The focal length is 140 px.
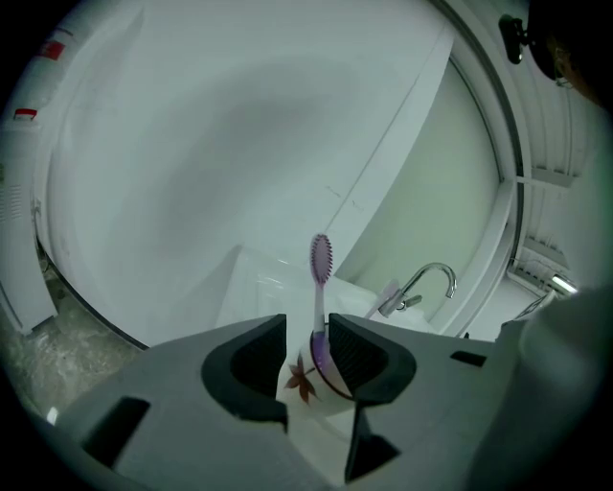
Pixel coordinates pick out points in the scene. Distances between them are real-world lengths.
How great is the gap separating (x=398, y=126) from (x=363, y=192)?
22.4cm

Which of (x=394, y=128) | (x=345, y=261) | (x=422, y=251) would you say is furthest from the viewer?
(x=422, y=251)

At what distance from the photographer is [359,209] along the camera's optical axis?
346 mm

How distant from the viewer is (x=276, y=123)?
0.24 m

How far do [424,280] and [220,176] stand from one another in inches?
45.93

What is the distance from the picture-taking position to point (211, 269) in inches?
12.50

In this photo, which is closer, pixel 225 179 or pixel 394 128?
pixel 225 179

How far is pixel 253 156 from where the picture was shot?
257 mm

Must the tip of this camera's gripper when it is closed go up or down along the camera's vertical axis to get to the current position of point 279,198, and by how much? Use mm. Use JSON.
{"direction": "up", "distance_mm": 151}

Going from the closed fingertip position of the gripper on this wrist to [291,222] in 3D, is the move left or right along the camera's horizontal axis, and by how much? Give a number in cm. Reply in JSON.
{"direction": "left", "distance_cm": 4.3}

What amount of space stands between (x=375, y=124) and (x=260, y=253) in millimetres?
419

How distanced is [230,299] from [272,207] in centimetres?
20.0

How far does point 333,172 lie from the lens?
0.988 ft

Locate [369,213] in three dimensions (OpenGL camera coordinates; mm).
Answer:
(162, 81, -356)

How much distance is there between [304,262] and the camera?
0.36m

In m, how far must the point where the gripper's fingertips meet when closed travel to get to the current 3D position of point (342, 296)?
0.32

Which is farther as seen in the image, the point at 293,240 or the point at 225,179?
the point at 293,240

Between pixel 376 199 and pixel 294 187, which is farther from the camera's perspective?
pixel 376 199

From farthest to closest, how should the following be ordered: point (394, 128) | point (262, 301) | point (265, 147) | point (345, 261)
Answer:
point (345, 261)
point (394, 128)
point (265, 147)
point (262, 301)

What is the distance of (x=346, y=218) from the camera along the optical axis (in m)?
0.35

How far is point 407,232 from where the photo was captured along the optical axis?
1.994 ft

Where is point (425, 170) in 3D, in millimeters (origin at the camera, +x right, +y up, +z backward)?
(554, 347, -518)

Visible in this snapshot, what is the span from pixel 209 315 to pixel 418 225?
93.2cm

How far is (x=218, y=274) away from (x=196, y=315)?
187 millimetres

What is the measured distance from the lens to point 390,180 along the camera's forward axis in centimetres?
33.6

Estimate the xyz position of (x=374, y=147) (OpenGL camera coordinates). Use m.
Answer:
(0.164, 0.239, -0.296)

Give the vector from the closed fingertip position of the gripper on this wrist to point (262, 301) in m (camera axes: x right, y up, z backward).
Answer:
(-0.083, -0.044, -0.120)
